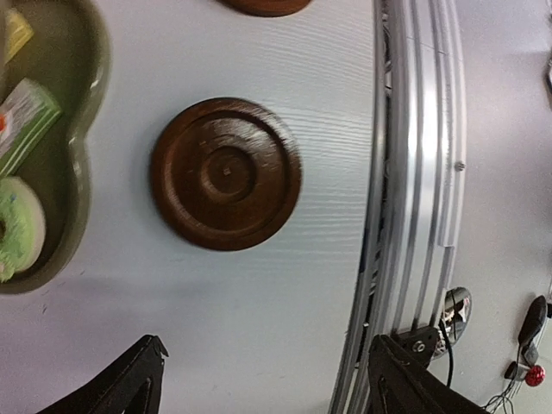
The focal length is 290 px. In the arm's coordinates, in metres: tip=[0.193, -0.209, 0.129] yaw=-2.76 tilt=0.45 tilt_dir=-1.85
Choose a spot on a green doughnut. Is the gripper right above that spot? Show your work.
Green doughnut: pixel (21, 215)
Where the gripper would land: (219, 256)
Offset right in the picture ≈ -0.137 m
Offset up in the picture ≈ 0.040 m
Picture right, in the arm's axes = (cos(yaw), sin(yaw)) = (cos(-2.76), sin(-2.76)) = (-0.928, -0.372)
Picture up, in the arm's axes = (-sin(yaw), cos(yaw)) = (0.372, -0.928)
Move = offset right * picture right + offset up * picture up = -0.137 * (-0.928, -0.372) + 0.040 * (0.372, -0.928) = (0.142, 0.014) m
New position = tip + move = (0.193, -0.209) + (0.142, 0.014) = (0.335, -0.195) m
Distance to move = sqrt(0.142^2 + 0.014^2) = 0.143 m
Lined up (within 0.02 m)? 0.143 >= 0.02, so no
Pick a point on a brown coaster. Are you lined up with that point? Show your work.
Brown coaster: pixel (225, 170)
Where the gripper would land: (219, 256)
Offset right in the picture ≈ 0.005 m
Offset up in the picture ≈ 0.065 m
Picture right, in the arm's axes = (cos(yaw), sin(yaw)) = (cos(-2.76), sin(-2.76)) = (-0.928, -0.372)
Picture up, in the arm's axes = (-sin(yaw), cos(yaw)) = (0.372, -0.928)
Move = offset right * picture right + offset up * picture up = 0.005 * (-0.928, -0.372) + 0.065 * (0.372, -0.928) = (0.020, -0.062) m
New position = tip + move = (0.193, -0.209) + (0.020, -0.062) = (0.213, -0.271) m
Distance to move = sqrt(0.020^2 + (-0.062)^2) = 0.065 m
Lined up (within 0.02 m)? 0.065 >= 0.02, so no
